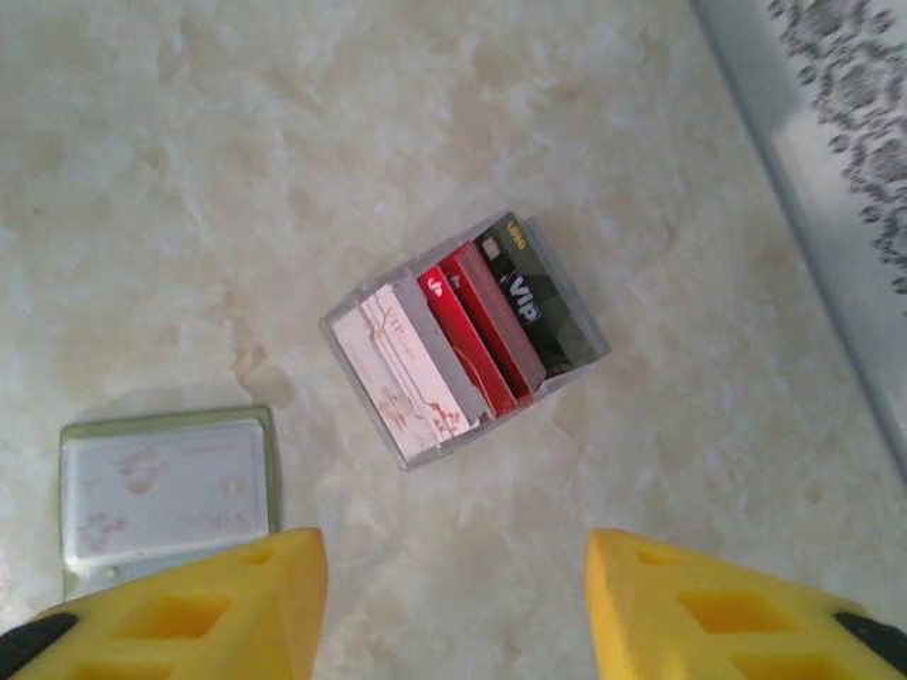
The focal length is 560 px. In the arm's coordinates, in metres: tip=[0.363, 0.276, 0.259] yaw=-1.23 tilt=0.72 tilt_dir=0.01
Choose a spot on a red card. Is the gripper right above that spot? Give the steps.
Red card: at (445, 305)
Spot straight below the gripper: (339, 495)
Gap right in the image ≈ 0.047 m
Gap up in the image ≈ 0.100 m
Image right, in the arm's axes = (cos(yaw), sin(yaw)) = (cos(-1.23), sin(-1.23)) = (0.334, -0.942)
Image up, in the arm's axes = (-sin(yaw), cos(yaw)) = (0.942, 0.334)
Move = gap right × image right + gap up × image up = 0.047 × (0.334, -0.942) + 0.100 × (0.942, 0.334) = (0.110, -0.011) m
Goal = tip + move = (0.363, 0.276) + (0.110, -0.011) = (0.473, 0.265) m
Length of the move = √(0.110² + (-0.011)²) = 0.111 m
Lined up (within 0.02 m)? 0.111 ≥ 0.02, so no
